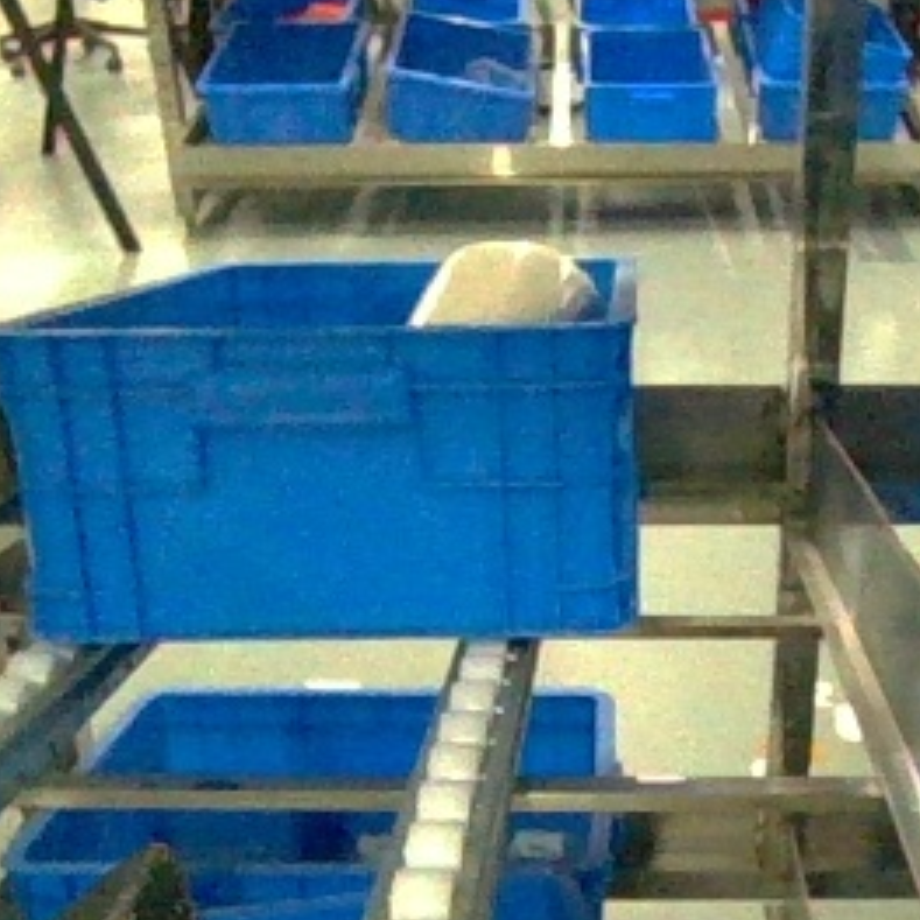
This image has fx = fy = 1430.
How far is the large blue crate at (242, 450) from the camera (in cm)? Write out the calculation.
Physical size ≈ 29.9 cm
Edge pixels: (20, 453), (632, 447)
Size in the image = √((632 − 20)² + (453 − 447)²) = 612 px
Depth = focal length × physical size / size in the image = 1430 × 29.9 / 612 = 69.9 cm
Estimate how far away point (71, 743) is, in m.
0.80
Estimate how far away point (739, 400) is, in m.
1.11
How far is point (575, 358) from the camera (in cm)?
68.1
